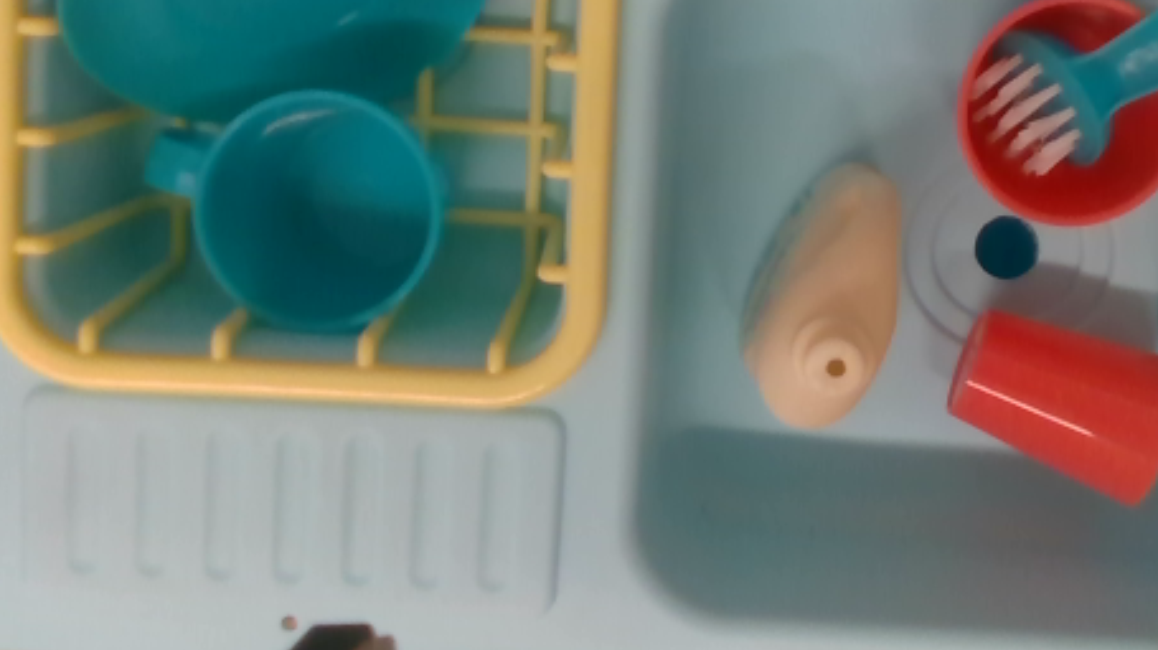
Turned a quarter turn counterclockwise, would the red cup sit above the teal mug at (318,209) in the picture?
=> yes
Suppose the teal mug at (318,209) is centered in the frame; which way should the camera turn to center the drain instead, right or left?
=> right
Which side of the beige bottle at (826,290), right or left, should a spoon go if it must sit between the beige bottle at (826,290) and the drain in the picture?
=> right
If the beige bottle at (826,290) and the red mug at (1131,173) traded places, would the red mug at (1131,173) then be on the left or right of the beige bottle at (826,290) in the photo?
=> left
